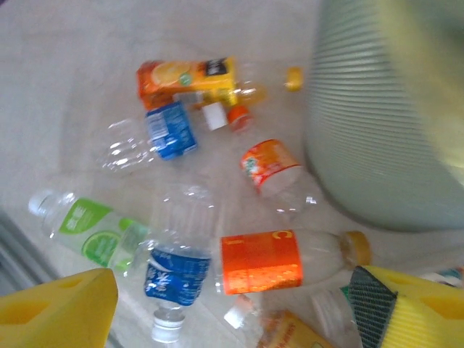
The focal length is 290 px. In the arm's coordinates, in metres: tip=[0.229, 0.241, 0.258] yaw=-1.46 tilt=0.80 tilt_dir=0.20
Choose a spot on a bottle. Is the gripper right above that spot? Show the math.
Bottle: at (264, 261)
Spot straight below the gripper: (249, 277)
Gap right in the image ≈ 0.015 m
Gap up in the image ≈ 0.014 m
Image right, in the arm's axes = (cos(yaw), sin(yaw)) = (cos(-1.46), sin(-1.46)) = (0.111, -0.994)
Image up, in the arm's axes = (-sin(yaw), cos(yaw)) = (0.994, 0.111)
Move = gap right · image right + gap up · image up = 0.015 · (0.111, -0.994) + 0.014 · (0.994, 0.111) = (0.016, -0.013) m
Target = tip + move = (0.229, 0.241) + (0.016, -0.013) = (0.245, 0.228) m
Length of the move = √(0.016² + (-0.013)²) = 0.021 m
Lined up (within 0.02 m)? 0.021 ≥ 0.02, so no
